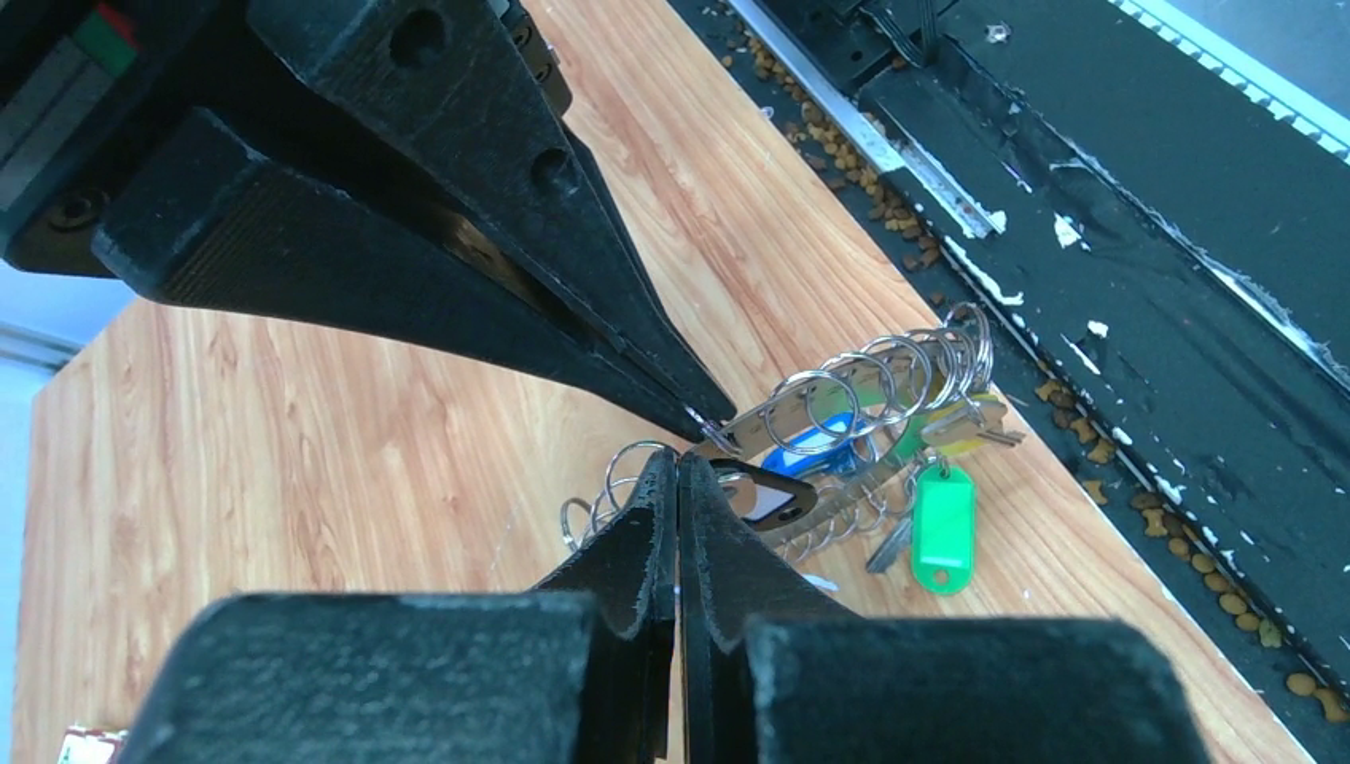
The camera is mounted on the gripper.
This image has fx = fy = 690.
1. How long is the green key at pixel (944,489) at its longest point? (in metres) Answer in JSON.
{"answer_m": 0.047}
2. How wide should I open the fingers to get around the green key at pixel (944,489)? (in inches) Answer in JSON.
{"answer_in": 0.9}
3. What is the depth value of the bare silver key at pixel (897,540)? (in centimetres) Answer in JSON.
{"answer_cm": 27.1}
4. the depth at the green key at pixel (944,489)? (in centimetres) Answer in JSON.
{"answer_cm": 26.2}
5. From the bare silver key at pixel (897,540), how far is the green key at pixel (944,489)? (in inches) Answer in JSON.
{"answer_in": 1.1}
